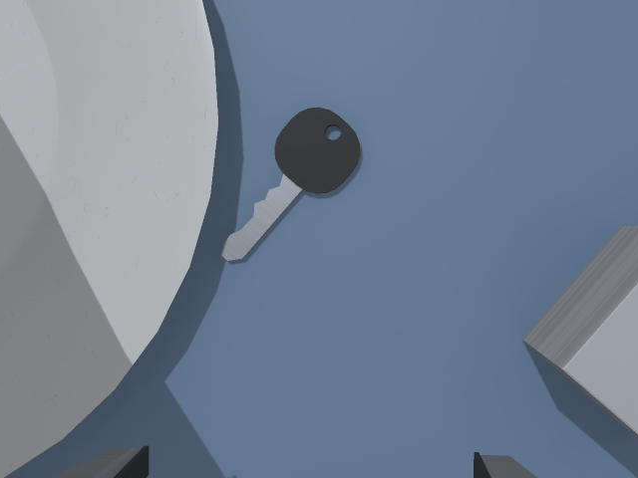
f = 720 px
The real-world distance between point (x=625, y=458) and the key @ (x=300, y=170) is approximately 11.3 cm.
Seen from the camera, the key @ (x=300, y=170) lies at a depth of 18.5 cm.
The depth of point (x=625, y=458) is 18.5 cm.
